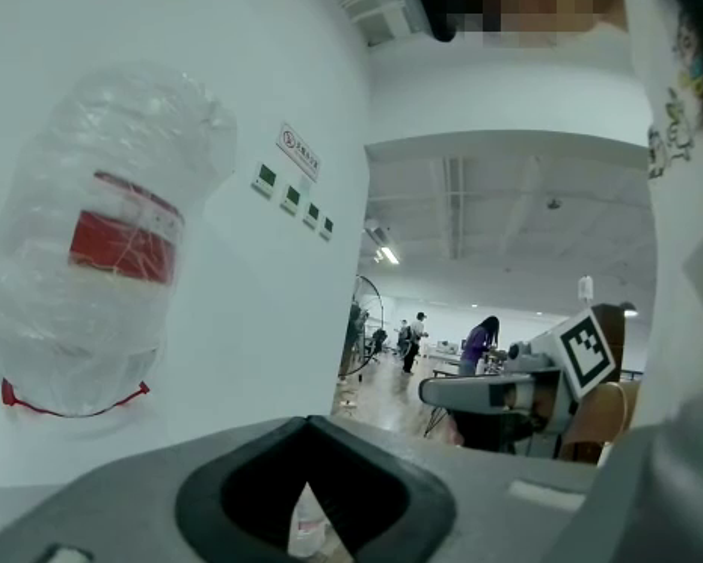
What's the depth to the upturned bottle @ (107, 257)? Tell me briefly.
That's 15.2 centimeters.

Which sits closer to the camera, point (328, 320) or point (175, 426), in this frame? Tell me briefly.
That's point (175, 426).

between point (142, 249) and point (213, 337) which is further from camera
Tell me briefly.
Point (213, 337), by depth.

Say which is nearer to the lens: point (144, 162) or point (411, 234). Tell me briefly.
Point (144, 162) sits closer.

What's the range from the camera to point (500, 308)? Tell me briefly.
That's 555.7 centimeters.

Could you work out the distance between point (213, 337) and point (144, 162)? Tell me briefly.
I get 46.8 centimeters.

